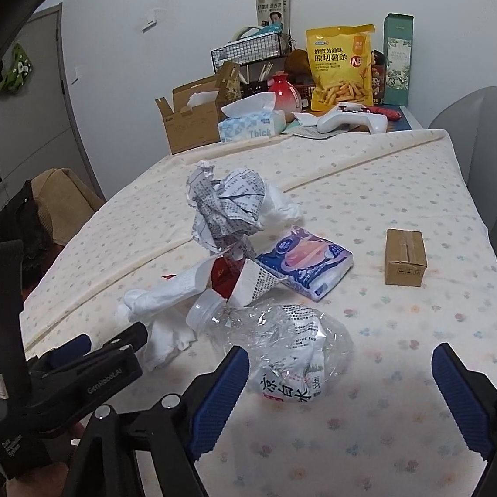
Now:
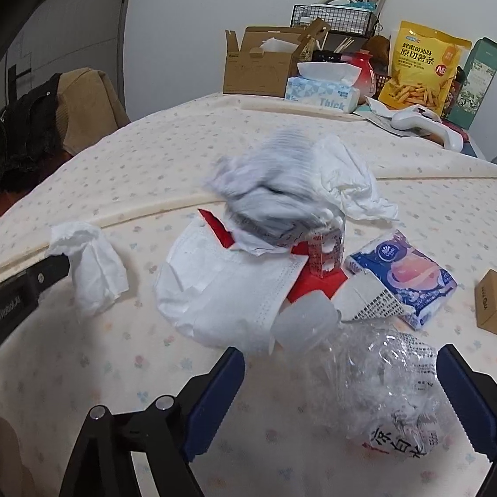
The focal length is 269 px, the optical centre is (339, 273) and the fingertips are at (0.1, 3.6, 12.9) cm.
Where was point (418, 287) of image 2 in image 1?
[305, 265]
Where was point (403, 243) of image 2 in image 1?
[299, 235]
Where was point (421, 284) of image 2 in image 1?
[308, 262]
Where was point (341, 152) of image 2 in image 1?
[243, 181]
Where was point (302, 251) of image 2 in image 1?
[220, 264]
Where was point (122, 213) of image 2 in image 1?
[108, 279]
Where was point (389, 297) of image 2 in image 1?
[268, 279]
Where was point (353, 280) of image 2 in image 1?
[243, 275]
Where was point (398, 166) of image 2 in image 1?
[312, 169]
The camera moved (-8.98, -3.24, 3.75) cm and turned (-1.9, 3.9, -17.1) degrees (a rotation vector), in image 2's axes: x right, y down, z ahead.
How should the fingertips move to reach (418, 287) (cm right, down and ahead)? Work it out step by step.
In image 1: (305, 265)
Lens distortion: small
With the camera's turn undone = (305, 265) rotated by (1.9, -3.9, 17.1) degrees = (292, 244)
Shift in x = 292 − 418 = -126 px
Pixels from centre = 292 − 339 = -47 px
Depth = (focal length × move right − pixels from centre × move ahead) ÷ shift = (269 × (-8.98) − (-47) × 3.75) ÷ (-126) = (-2415.62 − (-176.25)) ÷ (-126) = -2239.37 ÷ (-126) = 17.8 cm
Right of the camera ≈ 5.4 cm
Down from the camera ≈ 1.0 cm
Offset = (right, down, depth) − fingertips = (5.4, 1.0, 17.8) − (0.1, 3.6, 12.9) = (5.3, -2.6, 4.9) cm
Between the fingers? no
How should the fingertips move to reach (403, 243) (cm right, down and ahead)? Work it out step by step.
In image 1: (299, 235)
Lens distortion: small
With the camera's turn undone = (299, 235) rotated by (1.9, -3.9, 17.1) degrees = (295, 212)
Shift in x = 295 − 403 = -108 px
Pixels from centre = 295 − 339 = -44 px
Depth = (focal length × move right − pixels from centre × move ahead) ÷ shift = (269 × (-8.98) − (-44) × 3.75) ÷ (-108) = (-2415.62 − (-165)) ÷ (-108) = -2250.62 ÷ (-108) = 20.8 cm
Right of the camera = (x − centre x) × depth ÷ focal length = (403 − 339) × 20.8 ÷ 269 = 4.9 cm
Down from the camera = (y − centre y) × depth ÷ focal length = (243 − 273) × 20.8 ÷ 269 = -2.3 cm
Offset = (right, down, depth) − fingertips = (4.9, -2.3, 20.8) − (0.1, 3.6, 12.9) = (4.8, -5.9, 7.9) cm
Between the fingers? no
